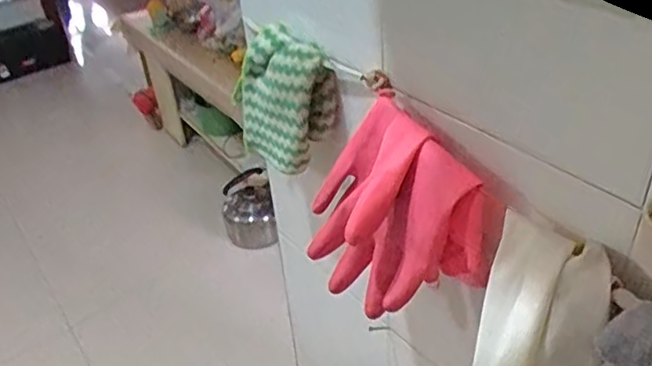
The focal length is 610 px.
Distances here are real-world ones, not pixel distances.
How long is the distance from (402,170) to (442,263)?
90 mm

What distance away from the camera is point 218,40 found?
2.076 metres

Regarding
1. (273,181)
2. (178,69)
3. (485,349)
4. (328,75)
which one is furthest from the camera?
(178,69)

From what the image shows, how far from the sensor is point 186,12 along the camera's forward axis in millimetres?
2202

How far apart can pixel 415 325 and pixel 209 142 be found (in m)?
1.811

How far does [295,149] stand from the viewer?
2.108 ft

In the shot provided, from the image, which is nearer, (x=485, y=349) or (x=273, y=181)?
(x=485, y=349)

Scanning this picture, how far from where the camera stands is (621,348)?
1.239ft

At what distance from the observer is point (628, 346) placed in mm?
373

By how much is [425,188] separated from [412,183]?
1.5 cm

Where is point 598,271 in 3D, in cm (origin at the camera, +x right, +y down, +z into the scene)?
(17.5, 5.7, 38.9)

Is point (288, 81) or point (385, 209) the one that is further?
point (288, 81)

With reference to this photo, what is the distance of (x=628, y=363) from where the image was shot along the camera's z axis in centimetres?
37.9

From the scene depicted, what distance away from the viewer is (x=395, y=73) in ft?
1.744

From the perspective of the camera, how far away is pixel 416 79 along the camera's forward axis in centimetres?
53.0

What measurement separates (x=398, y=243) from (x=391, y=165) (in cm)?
7.1

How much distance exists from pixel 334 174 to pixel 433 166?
114 mm

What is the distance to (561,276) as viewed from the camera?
394 millimetres

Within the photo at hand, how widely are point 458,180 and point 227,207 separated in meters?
1.531

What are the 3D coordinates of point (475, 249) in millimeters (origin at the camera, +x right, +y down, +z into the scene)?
(122, 54, 497)

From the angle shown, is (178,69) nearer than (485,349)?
No

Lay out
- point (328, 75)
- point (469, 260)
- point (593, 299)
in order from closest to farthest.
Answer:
point (593, 299) < point (469, 260) < point (328, 75)

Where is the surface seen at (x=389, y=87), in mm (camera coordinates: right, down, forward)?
(55, -84, 533)
